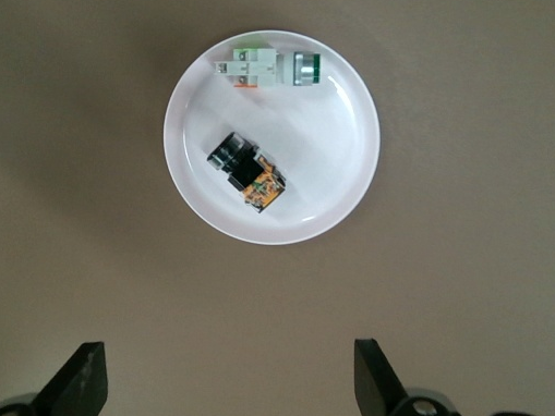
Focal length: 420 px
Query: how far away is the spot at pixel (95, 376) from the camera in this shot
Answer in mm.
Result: about 139 millimeters
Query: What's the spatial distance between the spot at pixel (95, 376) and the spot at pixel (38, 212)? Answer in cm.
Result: about 33.4 centimeters
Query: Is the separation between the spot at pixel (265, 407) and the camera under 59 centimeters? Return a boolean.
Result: true
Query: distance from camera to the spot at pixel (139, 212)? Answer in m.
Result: about 0.407 meters
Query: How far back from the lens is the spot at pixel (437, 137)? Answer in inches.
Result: about 14.3 inches
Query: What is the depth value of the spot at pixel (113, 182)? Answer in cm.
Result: about 39.9 centimeters
